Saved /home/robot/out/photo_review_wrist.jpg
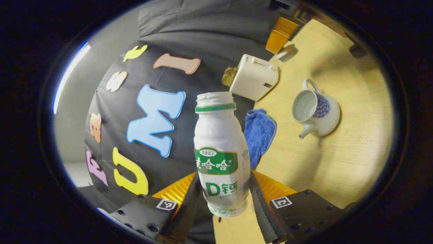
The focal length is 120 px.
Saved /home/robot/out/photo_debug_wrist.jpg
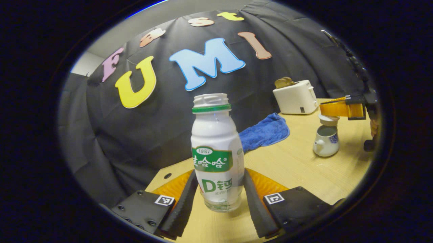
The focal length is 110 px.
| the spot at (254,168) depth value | 295 mm. |
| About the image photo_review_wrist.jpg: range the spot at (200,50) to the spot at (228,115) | 810 mm. |
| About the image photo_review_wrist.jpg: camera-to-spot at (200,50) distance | 655 mm. |
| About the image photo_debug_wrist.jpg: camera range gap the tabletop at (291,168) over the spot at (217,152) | 122 mm. |
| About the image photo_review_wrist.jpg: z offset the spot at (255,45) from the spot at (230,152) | 499 mm. |
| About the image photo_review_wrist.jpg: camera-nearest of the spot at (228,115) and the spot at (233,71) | The spot at (228,115). |
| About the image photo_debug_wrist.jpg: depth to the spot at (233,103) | 576 mm. |
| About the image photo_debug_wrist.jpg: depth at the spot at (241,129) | 602 mm. |
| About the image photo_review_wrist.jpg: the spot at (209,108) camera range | 94 mm. |
